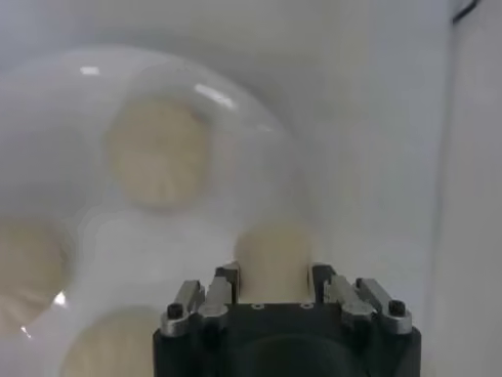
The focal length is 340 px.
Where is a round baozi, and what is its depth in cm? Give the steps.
Position in the image: (157, 136)
Edge pixels: (157, 100), (157, 206)
Apparent span = 206 − 100 = 106 px
Real span ≈ 8.4 cm
Distance = focal length × real span ÷ apparent span = 340 × 8.4 ÷ 106 = 26.9 cm
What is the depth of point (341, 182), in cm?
33.0
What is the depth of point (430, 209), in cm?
36.6
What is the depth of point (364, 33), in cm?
33.3
